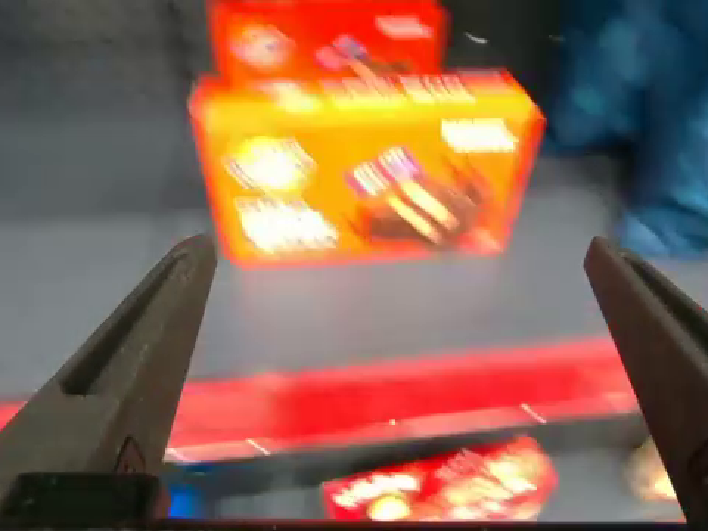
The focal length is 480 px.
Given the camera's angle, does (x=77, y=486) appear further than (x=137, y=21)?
No

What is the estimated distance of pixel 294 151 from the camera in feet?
0.858

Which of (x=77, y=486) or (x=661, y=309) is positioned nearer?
(x=77, y=486)

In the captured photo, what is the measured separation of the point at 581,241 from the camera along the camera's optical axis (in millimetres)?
333

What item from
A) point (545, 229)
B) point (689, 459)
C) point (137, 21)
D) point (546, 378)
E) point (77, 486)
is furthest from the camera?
point (137, 21)

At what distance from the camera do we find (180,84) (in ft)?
1.541

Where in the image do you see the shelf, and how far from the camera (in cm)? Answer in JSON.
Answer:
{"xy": [47, 295], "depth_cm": 29.2}

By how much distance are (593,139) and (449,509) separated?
392 mm

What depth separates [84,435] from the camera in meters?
0.068

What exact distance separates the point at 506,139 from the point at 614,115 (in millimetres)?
170

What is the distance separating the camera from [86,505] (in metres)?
0.058

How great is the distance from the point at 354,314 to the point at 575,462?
54.5 centimetres

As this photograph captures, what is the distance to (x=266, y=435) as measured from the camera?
263 millimetres

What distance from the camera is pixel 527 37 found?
511mm

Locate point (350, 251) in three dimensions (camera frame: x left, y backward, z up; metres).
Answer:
(0.002, -0.313, 0.009)

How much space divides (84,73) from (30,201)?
0.157 m

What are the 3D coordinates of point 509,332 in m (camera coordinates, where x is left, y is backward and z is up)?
(-0.090, -0.274, -0.039)

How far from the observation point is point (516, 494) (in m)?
0.517
